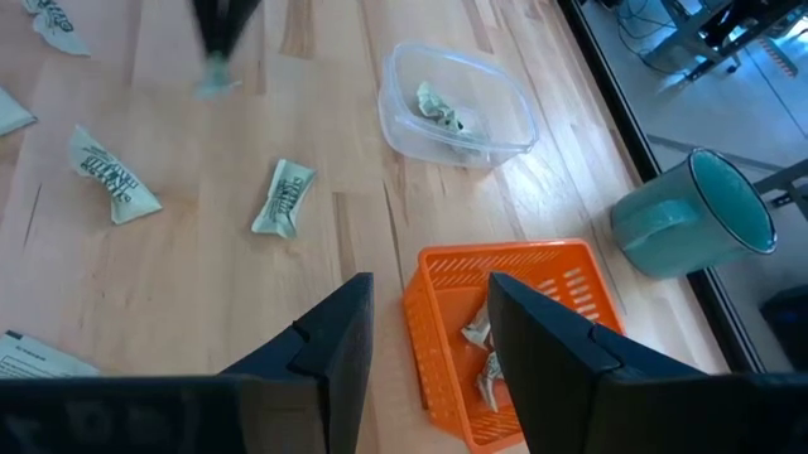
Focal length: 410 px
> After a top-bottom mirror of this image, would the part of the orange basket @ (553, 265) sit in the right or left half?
Right.
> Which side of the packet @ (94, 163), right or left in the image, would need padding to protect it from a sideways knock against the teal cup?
Right.
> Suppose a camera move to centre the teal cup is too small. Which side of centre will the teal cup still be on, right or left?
Right.
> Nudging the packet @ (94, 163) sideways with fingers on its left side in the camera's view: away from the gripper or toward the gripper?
Toward the gripper.
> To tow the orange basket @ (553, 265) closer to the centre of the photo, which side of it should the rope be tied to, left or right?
Left.
